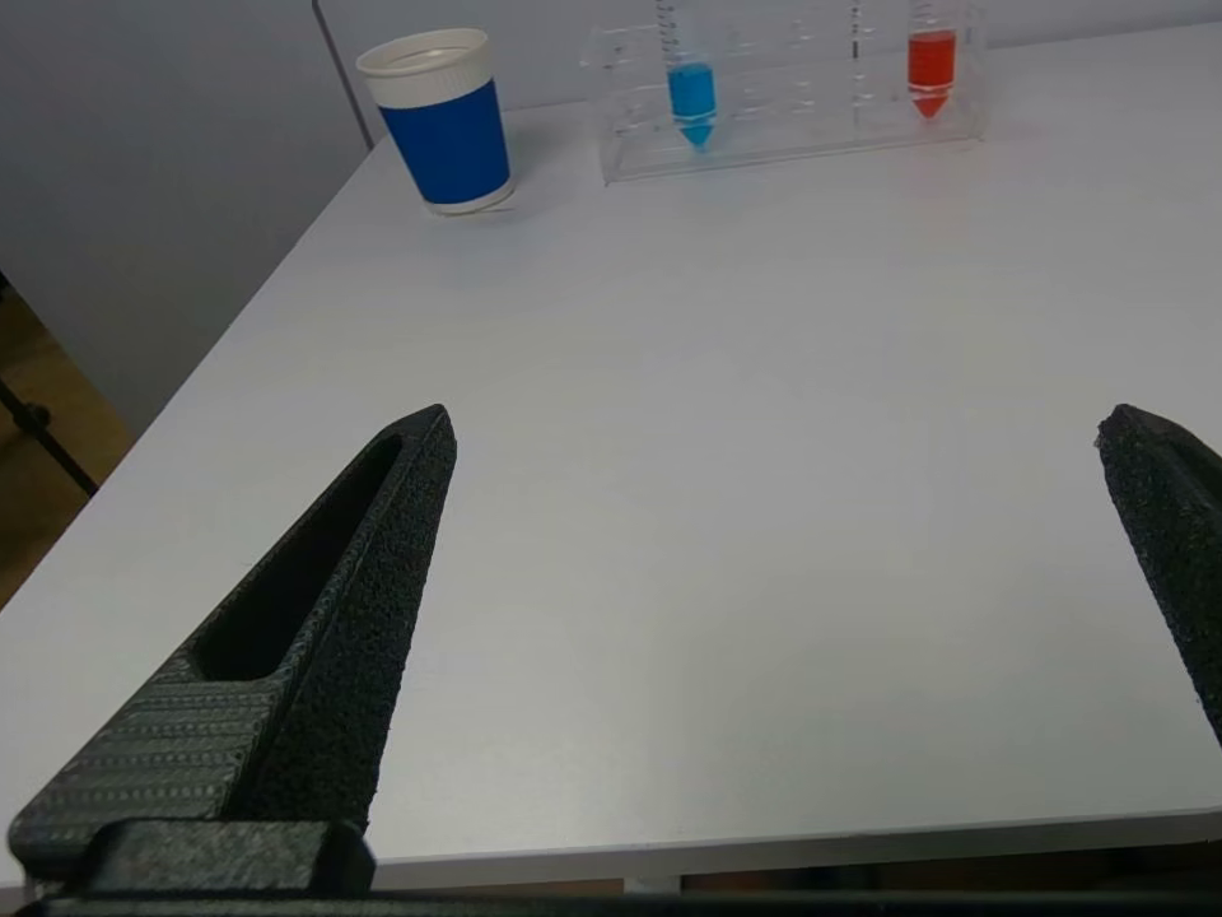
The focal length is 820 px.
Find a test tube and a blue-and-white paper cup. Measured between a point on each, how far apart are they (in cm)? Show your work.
Test tube: pixel (694, 97), depth: about 51.1 cm
Blue-and-white paper cup: pixel (428, 71), depth: about 46.5 cm
Gap in the image plane: about 15.1 cm
Depth gap = 51.1 - 46.5 = 4.6 cm
Distance = sqrt(gap in the image plane^2 + depth gap^2) = sqrt(15.1^2 + 4.6^2) = 15.8 cm
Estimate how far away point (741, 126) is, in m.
0.524
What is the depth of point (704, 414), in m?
0.343
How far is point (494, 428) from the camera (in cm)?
35.5
